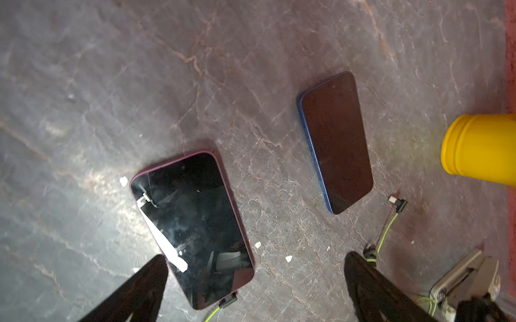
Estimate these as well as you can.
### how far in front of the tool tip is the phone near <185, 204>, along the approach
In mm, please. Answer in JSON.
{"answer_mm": 66}

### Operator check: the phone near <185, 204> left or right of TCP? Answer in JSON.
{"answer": "left"}

